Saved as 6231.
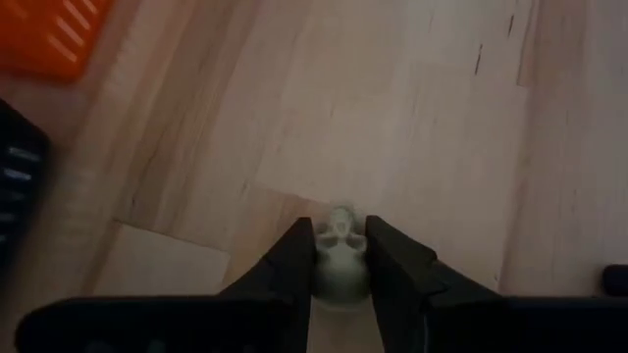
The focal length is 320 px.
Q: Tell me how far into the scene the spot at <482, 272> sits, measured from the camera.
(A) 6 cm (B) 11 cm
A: B
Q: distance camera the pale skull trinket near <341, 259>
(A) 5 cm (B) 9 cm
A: B
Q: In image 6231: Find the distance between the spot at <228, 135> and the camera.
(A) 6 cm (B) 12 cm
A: B
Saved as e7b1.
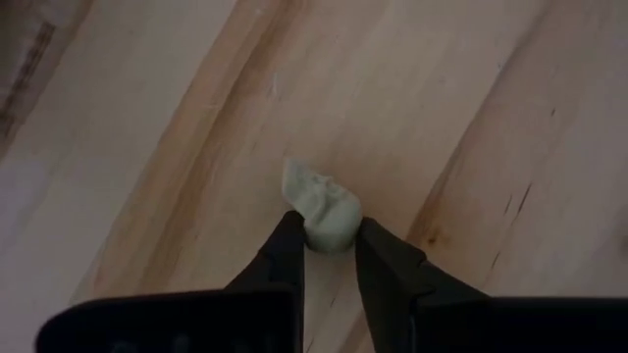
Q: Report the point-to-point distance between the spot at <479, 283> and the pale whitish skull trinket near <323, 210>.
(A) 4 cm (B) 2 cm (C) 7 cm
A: C
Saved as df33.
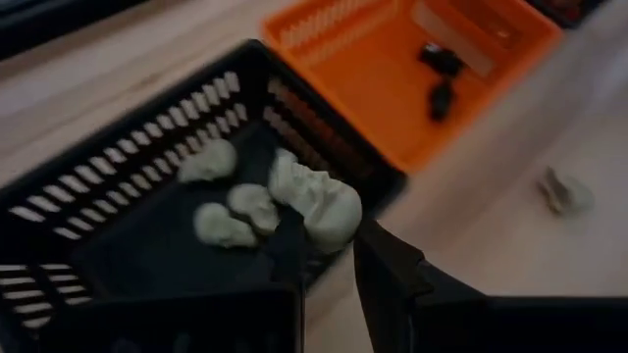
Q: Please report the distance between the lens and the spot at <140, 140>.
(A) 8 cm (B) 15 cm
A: B
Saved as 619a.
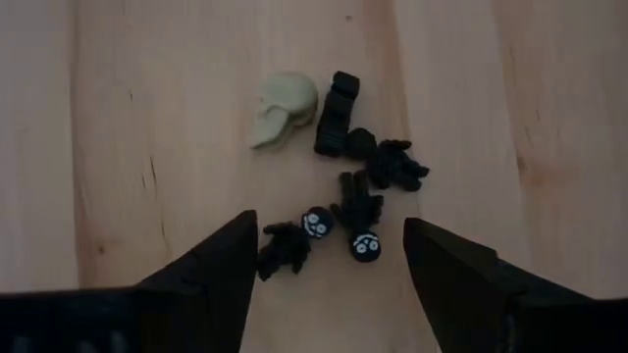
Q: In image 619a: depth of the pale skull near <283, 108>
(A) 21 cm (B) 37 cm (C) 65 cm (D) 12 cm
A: D
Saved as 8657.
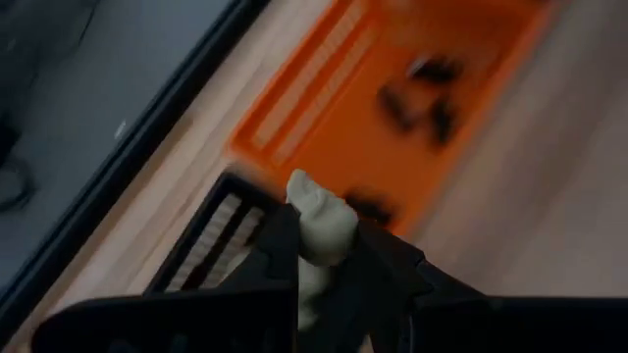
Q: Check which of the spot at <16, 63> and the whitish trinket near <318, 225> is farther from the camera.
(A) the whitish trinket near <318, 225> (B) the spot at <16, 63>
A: B
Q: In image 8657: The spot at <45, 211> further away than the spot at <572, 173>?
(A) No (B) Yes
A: B
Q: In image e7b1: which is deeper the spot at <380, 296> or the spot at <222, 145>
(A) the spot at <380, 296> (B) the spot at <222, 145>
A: B
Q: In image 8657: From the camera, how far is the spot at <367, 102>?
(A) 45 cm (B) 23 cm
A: B
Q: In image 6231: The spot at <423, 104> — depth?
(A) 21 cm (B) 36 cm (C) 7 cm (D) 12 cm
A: D
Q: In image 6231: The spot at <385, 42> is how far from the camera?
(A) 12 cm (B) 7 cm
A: A
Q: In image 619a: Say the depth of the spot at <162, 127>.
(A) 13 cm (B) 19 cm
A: A
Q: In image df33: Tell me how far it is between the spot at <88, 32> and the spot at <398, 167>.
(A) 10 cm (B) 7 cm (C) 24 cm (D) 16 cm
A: C
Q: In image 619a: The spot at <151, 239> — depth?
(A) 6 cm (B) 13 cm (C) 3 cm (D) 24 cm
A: B
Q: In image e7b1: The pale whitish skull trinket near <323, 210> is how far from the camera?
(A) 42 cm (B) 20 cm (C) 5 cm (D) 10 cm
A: D
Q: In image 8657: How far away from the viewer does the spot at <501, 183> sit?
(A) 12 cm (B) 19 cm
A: B
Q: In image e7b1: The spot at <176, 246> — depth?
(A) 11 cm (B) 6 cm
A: A
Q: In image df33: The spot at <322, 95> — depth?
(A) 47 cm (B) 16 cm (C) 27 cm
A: B
